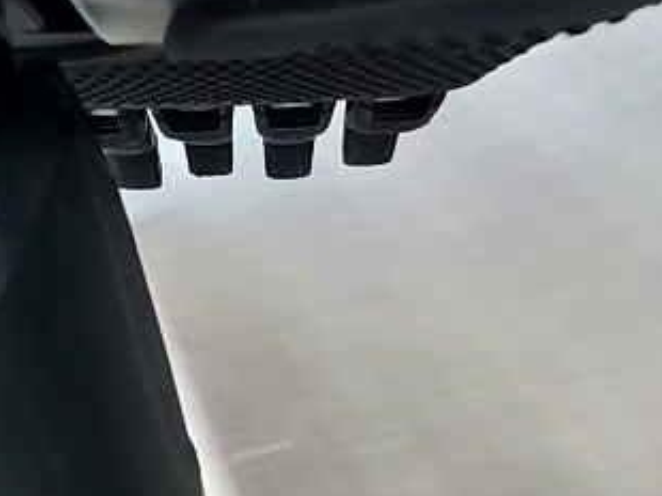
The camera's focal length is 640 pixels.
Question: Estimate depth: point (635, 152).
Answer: 670 mm

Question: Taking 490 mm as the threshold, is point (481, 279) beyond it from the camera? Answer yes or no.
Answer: Yes

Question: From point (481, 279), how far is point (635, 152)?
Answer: 183 mm

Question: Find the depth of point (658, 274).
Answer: 614 mm

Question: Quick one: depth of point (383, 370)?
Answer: 676 mm

